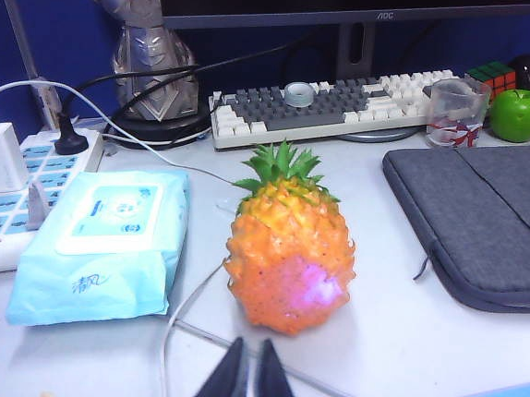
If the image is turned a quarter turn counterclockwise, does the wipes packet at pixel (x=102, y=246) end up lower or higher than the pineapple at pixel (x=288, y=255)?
Lower
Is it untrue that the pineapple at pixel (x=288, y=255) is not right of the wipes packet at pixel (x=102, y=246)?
Yes
